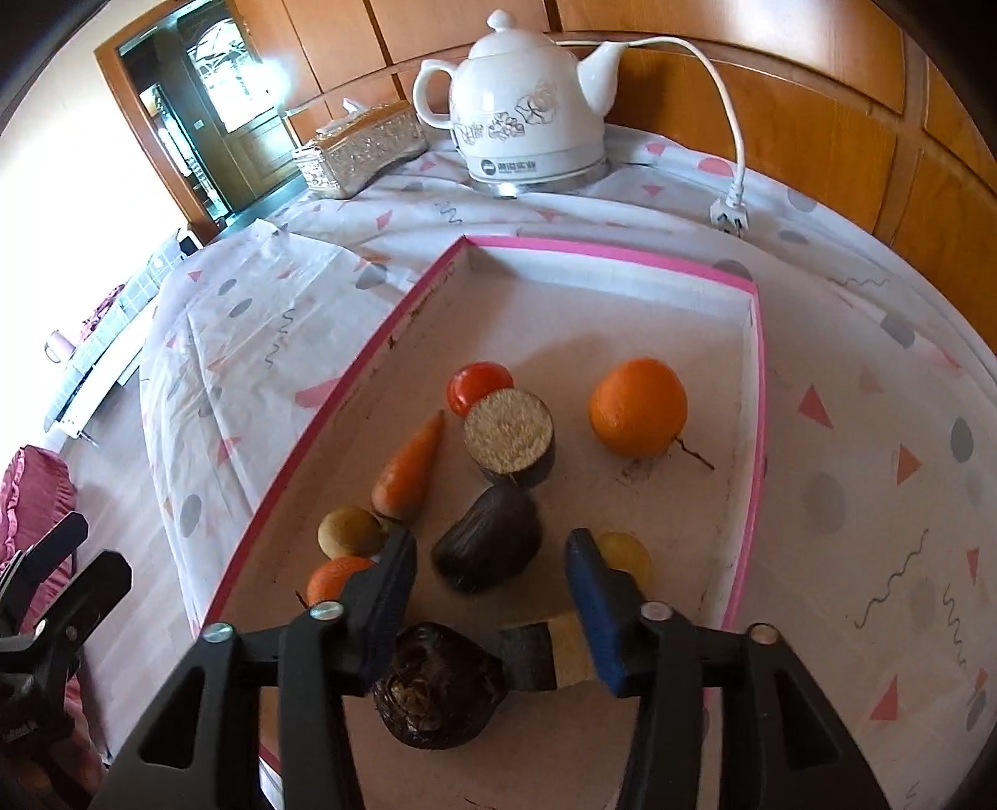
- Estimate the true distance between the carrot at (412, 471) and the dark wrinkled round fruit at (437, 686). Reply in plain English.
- The dark wrinkled round fruit at (437, 686) lies at a distance from the carrot of about 8.6 cm.
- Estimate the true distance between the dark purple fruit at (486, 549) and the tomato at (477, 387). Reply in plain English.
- The tomato lies at a distance from the dark purple fruit at (486, 549) of about 7.8 cm.
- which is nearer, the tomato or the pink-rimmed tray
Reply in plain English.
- Out of the tomato and the pink-rimmed tray, closest to the camera is the tomato.
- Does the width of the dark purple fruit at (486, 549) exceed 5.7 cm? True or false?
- False.
